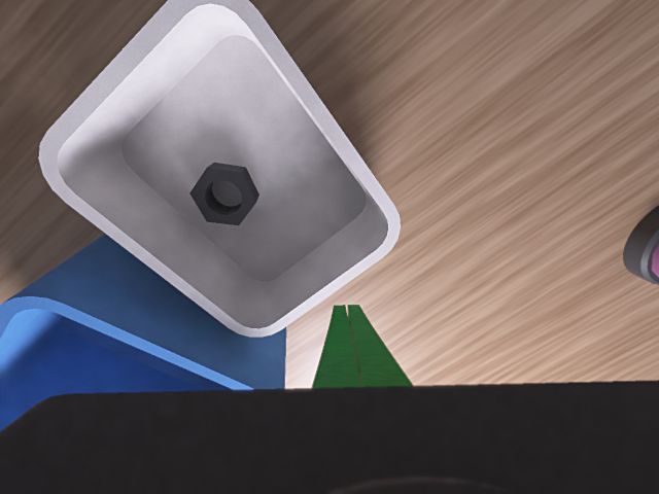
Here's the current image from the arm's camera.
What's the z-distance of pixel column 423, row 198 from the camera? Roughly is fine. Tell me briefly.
In camera coordinates, pixel column 423, row 198 has a depth of 0.25 m.

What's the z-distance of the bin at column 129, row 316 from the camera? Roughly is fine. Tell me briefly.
In camera coordinates, the bin at column 129, row 316 has a depth of 0.17 m.

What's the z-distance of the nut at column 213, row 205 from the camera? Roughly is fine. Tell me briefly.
In camera coordinates, the nut at column 213, row 205 has a depth of 0.21 m.

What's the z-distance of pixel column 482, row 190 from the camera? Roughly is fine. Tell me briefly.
In camera coordinates, pixel column 482, row 190 has a depth of 0.25 m.

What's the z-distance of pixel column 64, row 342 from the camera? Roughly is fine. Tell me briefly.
In camera coordinates, pixel column 64, row 342 has a depth of 0.25 m.

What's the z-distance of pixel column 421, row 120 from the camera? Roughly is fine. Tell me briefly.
In camera coordinates, pixel column 421, row 120 has a depth of 0.22 m.

